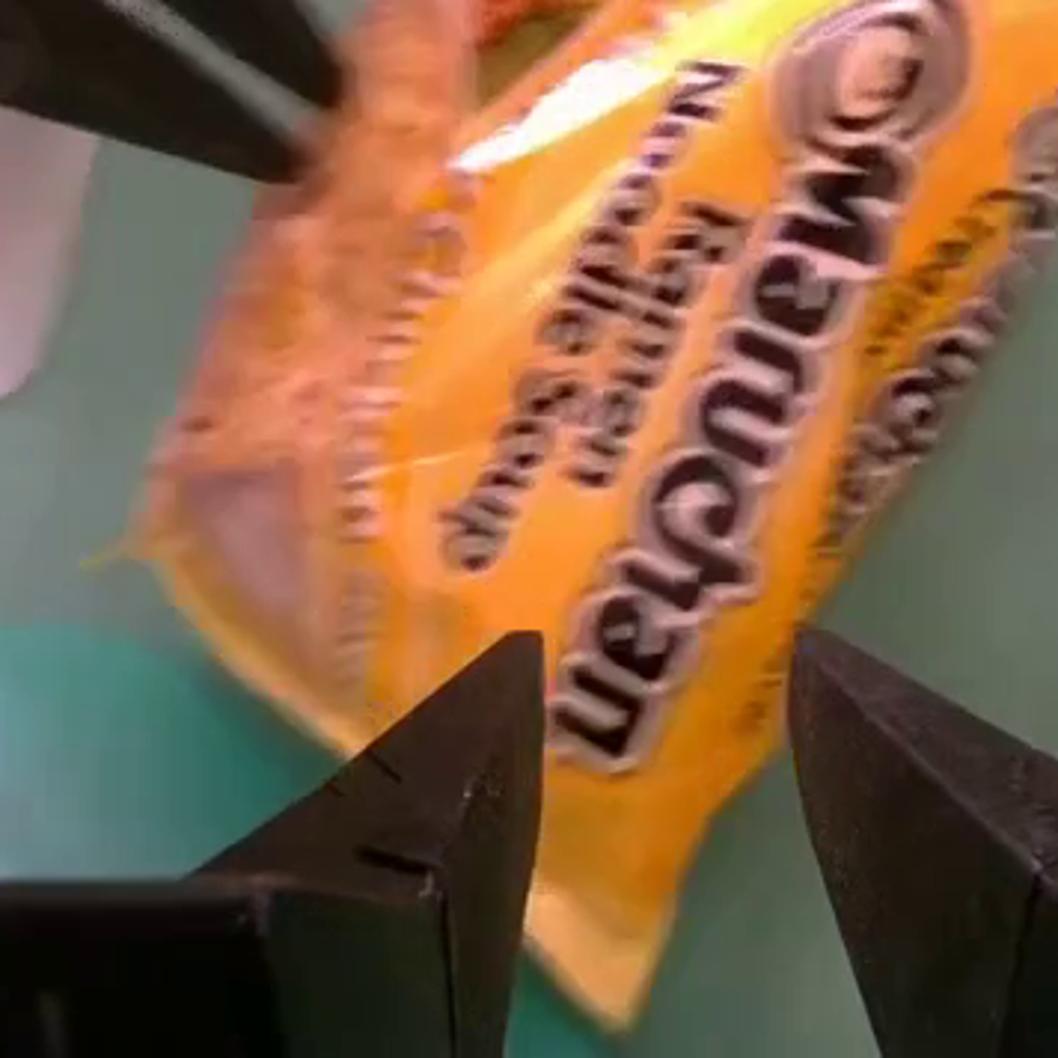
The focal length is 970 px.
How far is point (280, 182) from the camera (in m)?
0.140
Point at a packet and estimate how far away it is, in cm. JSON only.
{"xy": [664, 435], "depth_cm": 12.0}
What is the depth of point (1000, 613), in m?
0.134
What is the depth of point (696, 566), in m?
0.119
